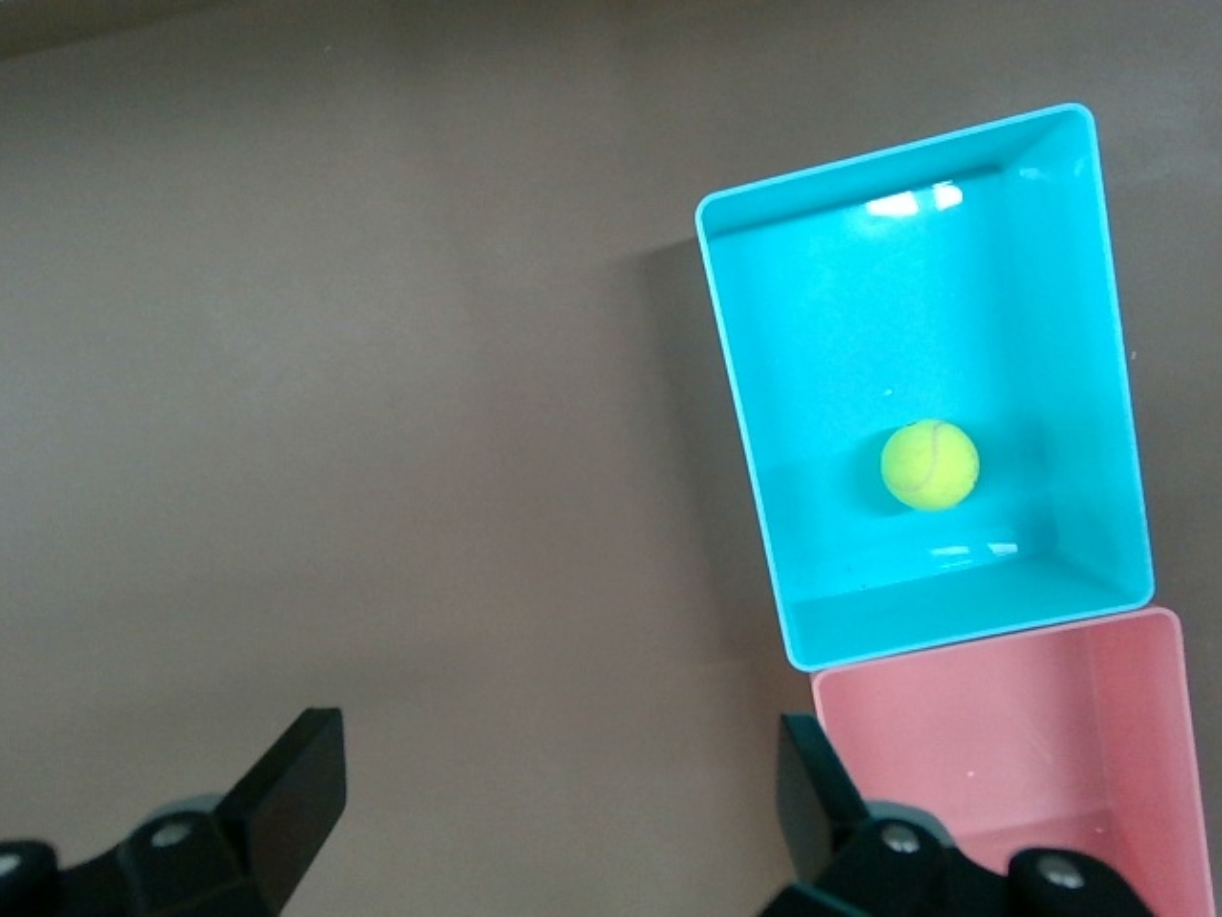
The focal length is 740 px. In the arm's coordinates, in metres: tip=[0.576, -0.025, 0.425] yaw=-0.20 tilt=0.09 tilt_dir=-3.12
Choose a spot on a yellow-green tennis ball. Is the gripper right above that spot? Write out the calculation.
Yellow-green tennis ball: at (930, 463)
Spot straight below the gripper: (643, 464)
Offset right in the picture: about 0.204 m
Offset up in the picture: about 0.008 m
Picture right, in the arm's axes = (cos(yaw), sin(yaw)) = (cos(-0.20), sin(-0.20)) = (0.980, -0.199)
Picture up, in the arm's axes = (-sin(yaw), cos(yaw)) = (0.199, 0.980)
Move = offset right * picture right + offset up * picture up = 0.204 * (0.980, -0.199) + 0.008 * (0.199, 0.980) = (0.202, -0.033) m
Target = tip + move = (0.576, -0.025) + (0.202, -0.033) = (0.778, -0.058) m
Length of the move = sqrt(0.202^2 + (-0.033)^2) = 0.205 m
Lined up (within 0.02 m)? 0.205 >= 0.02, so no
